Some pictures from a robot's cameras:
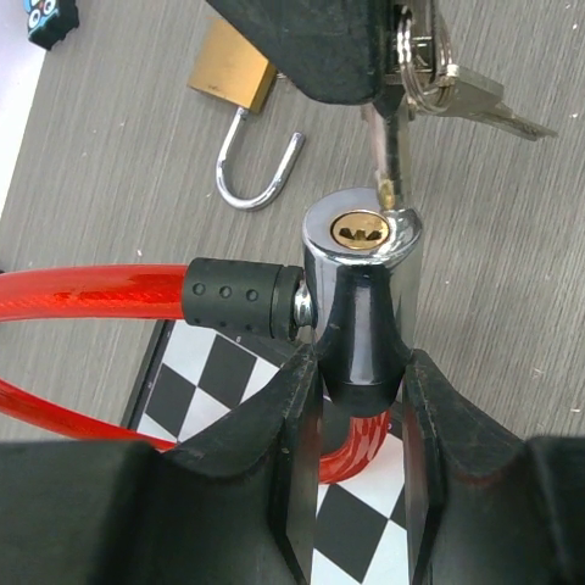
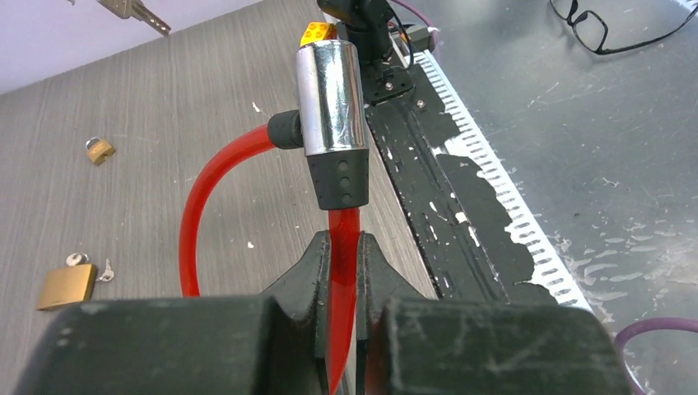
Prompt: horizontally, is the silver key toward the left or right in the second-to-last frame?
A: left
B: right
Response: B: right

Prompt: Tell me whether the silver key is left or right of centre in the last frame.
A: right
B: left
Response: B: left

